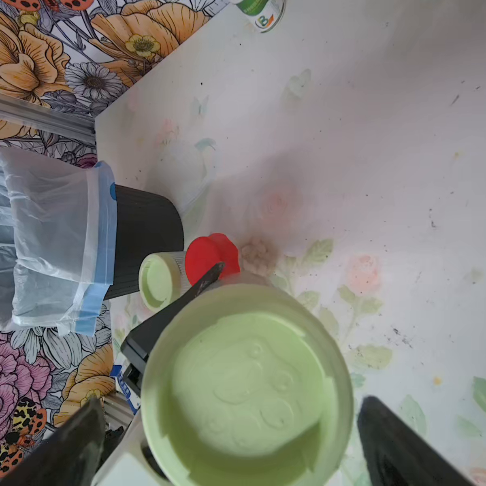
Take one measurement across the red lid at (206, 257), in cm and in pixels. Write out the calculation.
Physical span: about 7.0 cm
Endpoints: (185, 262), (238, 251)
Span in the image = sqrt((238 - 185)^2 + (262 - 251)^2) = 54 px
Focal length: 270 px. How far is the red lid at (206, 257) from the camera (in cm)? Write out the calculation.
Depth = focal length * physical span / span in the image = 270 * 7.0 / 54 = 35.0 cm
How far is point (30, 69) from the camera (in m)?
0.55
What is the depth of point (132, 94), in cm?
62.8
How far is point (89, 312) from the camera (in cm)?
38.9
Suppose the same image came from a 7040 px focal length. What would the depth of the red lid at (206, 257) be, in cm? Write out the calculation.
Depth = focal length * physical span / span in the image = 7040 * 7.0 / 54 = 912.6 cm
